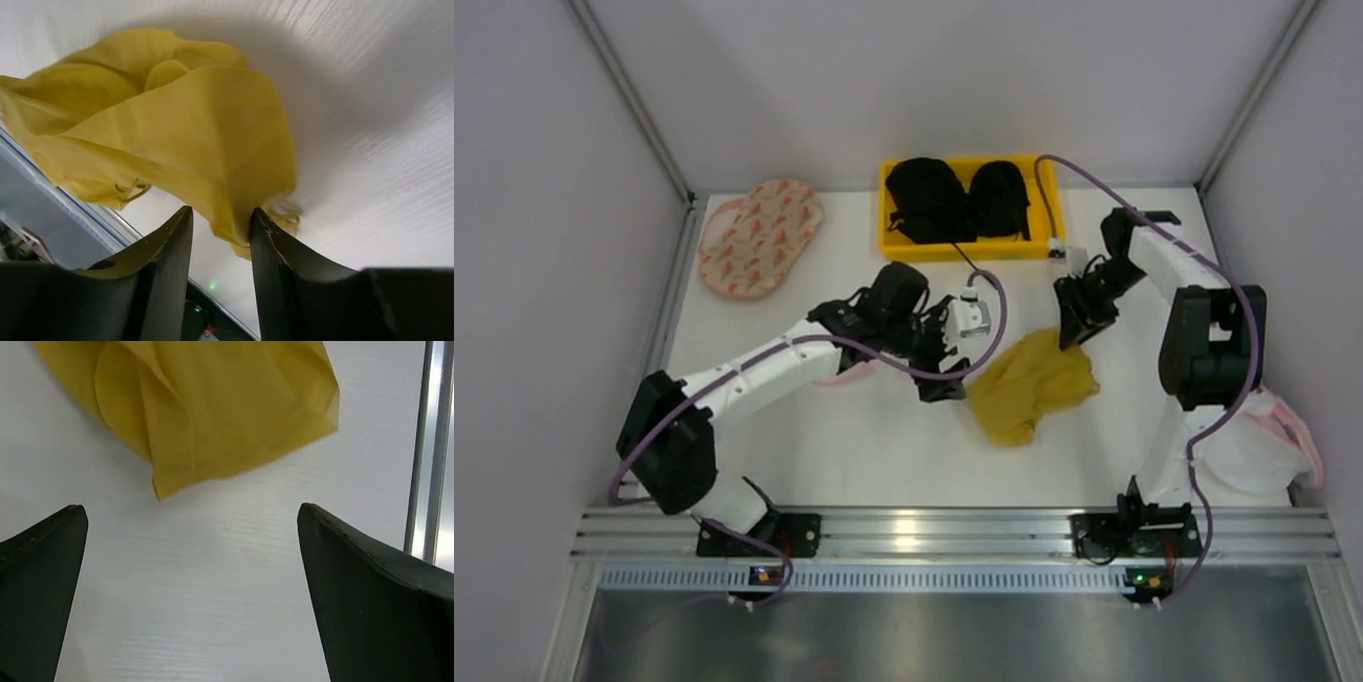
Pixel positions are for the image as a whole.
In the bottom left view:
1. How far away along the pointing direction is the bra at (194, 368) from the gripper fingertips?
4.5 inches more.
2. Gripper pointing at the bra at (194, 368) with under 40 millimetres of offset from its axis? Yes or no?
Yes.
